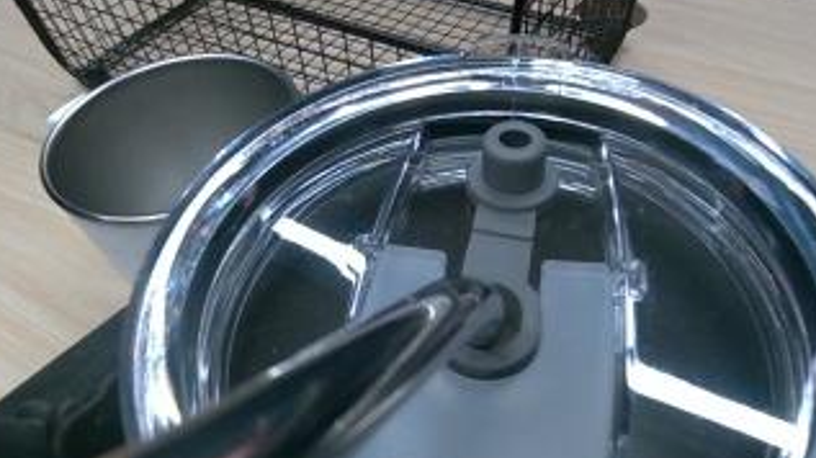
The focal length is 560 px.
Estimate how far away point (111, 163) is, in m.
0.206
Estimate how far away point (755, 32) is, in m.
0.382
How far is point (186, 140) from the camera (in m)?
0.227
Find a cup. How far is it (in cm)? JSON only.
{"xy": [140, 135], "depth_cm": 21.4}
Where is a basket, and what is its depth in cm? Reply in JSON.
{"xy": [418, 9], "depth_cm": 42.0}
